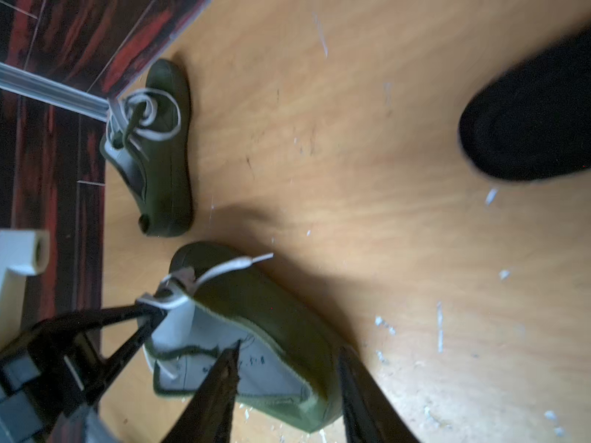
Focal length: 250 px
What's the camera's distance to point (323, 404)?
approximately 163mm

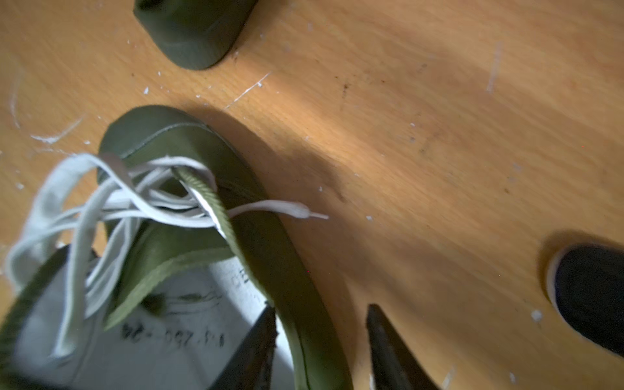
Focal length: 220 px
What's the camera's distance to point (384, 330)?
approximately 77mm

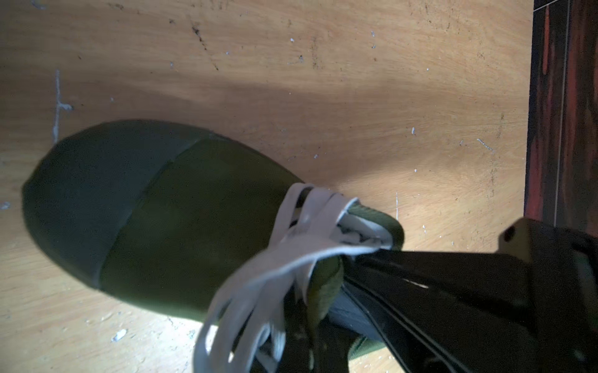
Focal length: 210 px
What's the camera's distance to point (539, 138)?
approximately 432mm

